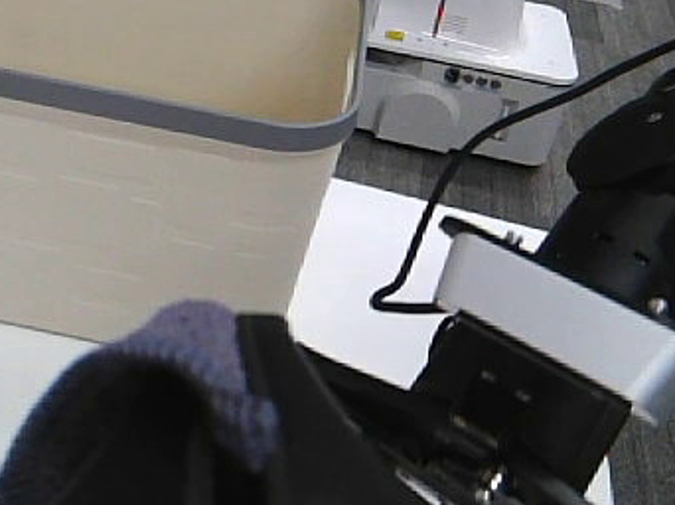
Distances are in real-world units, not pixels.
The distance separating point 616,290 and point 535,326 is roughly 4 cm.
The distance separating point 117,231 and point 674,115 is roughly 33 cm.
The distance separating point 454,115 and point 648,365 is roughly 187 cm.
